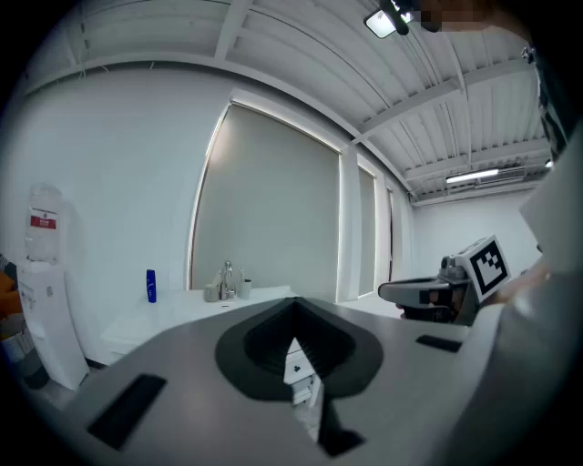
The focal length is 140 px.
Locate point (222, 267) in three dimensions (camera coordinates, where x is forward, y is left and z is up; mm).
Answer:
(917, 504, -246)

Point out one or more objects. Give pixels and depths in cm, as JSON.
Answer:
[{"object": "cup", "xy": [244, 288], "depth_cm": 77.5}]

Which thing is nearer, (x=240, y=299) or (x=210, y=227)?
(x=240, y=299)

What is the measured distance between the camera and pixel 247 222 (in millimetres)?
1038

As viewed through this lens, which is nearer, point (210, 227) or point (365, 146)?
point (210, 227)

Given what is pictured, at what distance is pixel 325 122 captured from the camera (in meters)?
1.398

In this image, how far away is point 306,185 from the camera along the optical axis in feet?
4.519

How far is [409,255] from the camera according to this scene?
253.1 cm

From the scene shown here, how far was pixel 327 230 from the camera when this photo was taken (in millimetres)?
1489

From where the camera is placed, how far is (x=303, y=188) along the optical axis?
1.354 meters

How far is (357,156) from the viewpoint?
67.40 inches

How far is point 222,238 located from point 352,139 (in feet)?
6.676

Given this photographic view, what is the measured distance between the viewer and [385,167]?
213.7 centimetres

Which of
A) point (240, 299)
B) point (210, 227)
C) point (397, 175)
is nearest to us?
point (240, 299)

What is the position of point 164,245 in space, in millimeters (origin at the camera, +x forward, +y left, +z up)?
(622, 738, -69)

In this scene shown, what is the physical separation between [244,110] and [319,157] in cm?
97.5

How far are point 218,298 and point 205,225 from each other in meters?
0.510

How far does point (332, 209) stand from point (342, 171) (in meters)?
0.587
